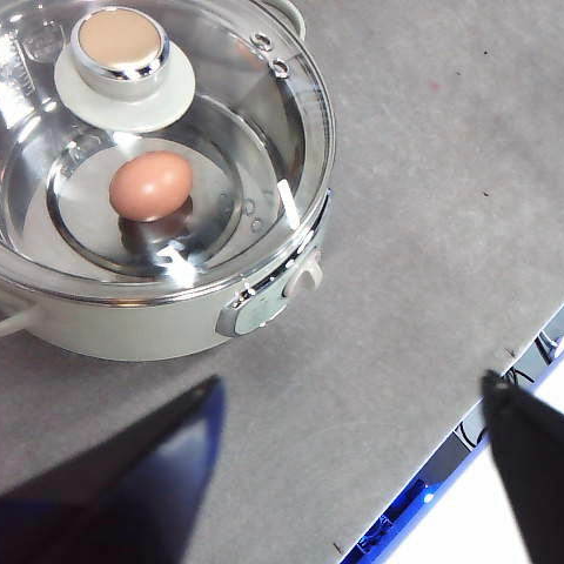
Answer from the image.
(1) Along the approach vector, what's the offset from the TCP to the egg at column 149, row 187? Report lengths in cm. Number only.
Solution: 23.5
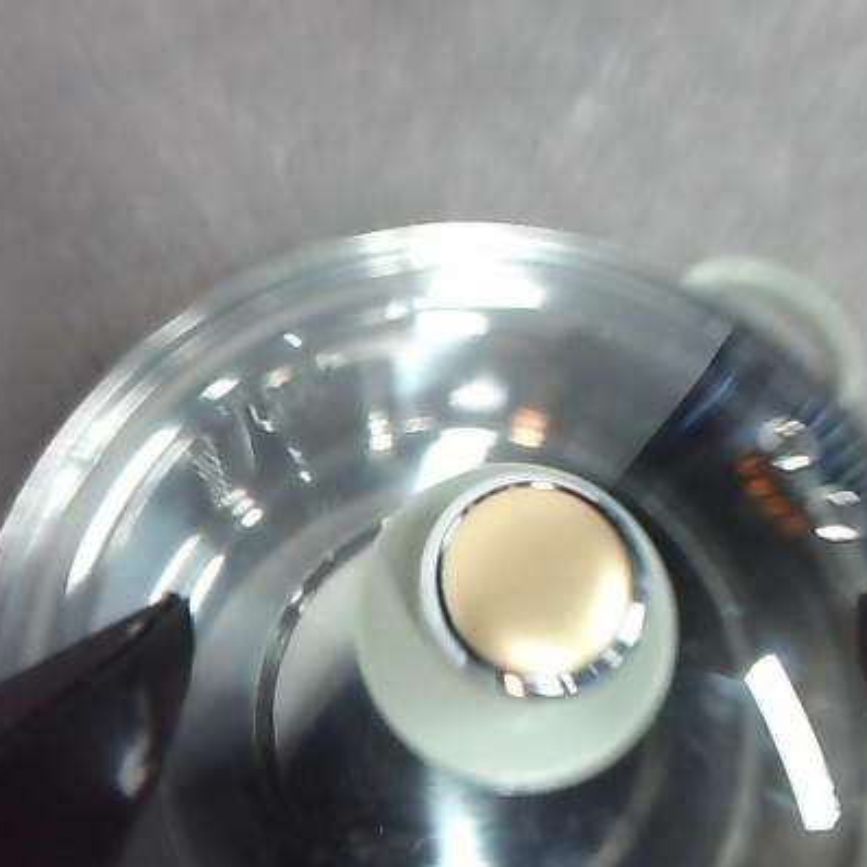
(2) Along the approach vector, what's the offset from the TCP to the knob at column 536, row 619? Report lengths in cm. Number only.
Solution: 5.2
